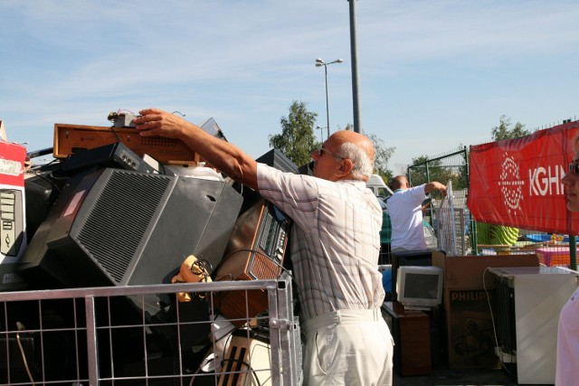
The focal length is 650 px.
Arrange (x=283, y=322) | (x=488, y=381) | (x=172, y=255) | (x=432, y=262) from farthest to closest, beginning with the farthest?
(x=432, y=262), (x=488, y=381), (x=172, y=255), (x=283, y=322)

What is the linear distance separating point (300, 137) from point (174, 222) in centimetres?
2631

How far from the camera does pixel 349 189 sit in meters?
3.08

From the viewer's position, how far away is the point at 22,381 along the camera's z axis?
9.03 ft

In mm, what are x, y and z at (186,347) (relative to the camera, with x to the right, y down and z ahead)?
(-421, 635, 2654)

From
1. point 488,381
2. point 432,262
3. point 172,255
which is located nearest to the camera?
point 172,255

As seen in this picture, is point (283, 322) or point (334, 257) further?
point (334, 257)

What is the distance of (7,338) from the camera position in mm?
2576

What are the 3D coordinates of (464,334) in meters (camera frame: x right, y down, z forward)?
(1.73, 1.40, 6.39)

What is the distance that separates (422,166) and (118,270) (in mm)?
11573

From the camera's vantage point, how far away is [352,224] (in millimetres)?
3012

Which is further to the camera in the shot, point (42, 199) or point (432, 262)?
point (432, 262)

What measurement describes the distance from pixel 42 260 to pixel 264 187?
985 mm

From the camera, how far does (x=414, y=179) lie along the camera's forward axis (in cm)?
1476

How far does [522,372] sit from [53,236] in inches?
178

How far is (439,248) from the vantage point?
10.1 meters

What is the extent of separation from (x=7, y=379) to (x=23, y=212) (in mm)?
727

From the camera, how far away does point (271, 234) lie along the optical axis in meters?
2.96

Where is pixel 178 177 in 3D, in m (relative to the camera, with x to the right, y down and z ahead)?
(-0.50, -0.07, 2.94)

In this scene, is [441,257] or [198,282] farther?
[441,257]

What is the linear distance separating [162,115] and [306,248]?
92 cm

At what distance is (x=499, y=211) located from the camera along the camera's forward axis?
309 inches

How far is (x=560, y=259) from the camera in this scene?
28.2 ft
